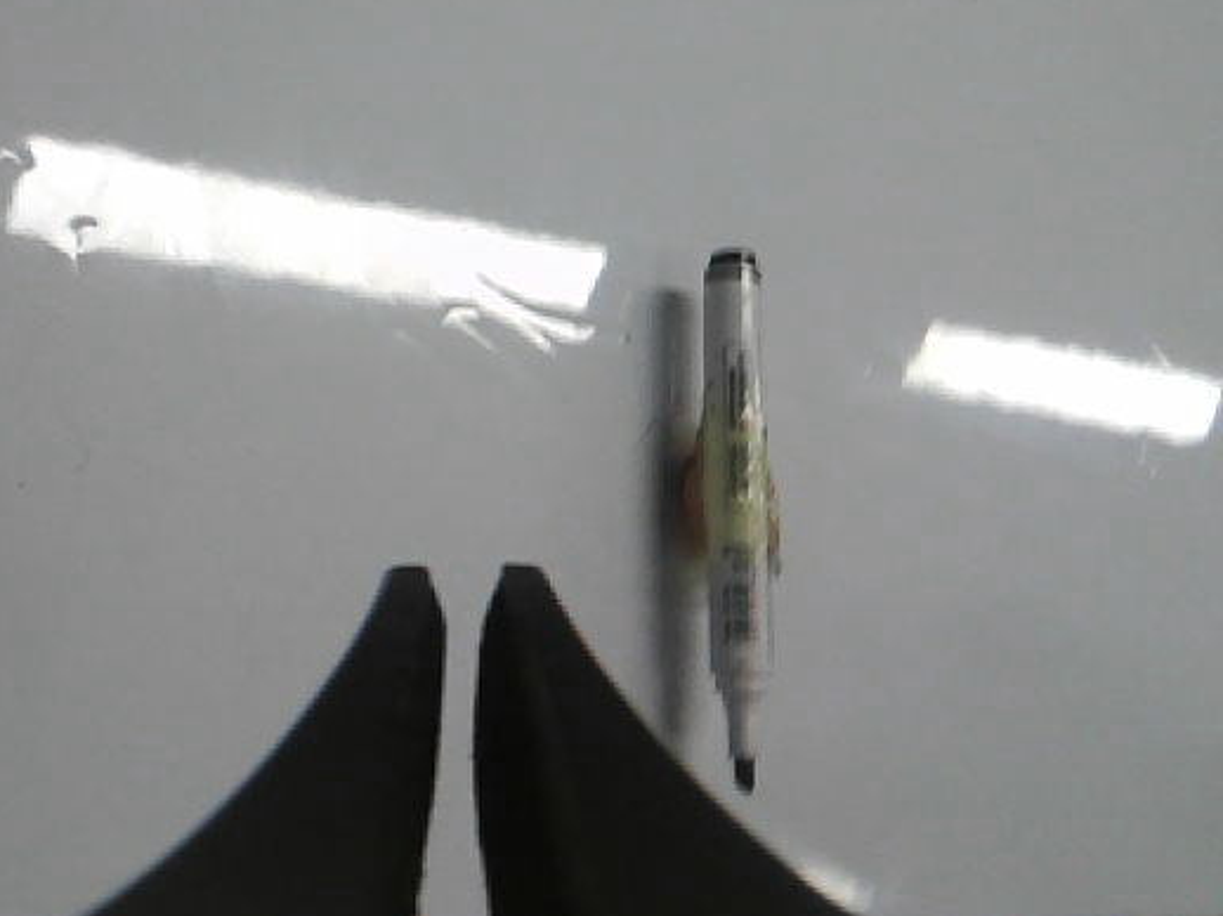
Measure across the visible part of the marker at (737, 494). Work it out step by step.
Actual span ≈ 13.3 cm
Edge pixels: (723, 251), (755, 779)
Span in the image = sqrt((755 - 723)^2 + (779 - 251)^2) = 529 px
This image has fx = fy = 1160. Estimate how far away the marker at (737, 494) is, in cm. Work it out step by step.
Depth = focal length * actual span / span in the image = 1160 * 13.3 / 529 = 29.2 cm
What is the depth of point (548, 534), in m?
0.282
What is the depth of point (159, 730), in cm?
23.1
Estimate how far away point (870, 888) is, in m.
0.301
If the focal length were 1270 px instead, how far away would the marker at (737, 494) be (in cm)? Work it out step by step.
Depth = focal length * actual span / span in the image = 1270 * 13.3 / 529 = 31.9 cm
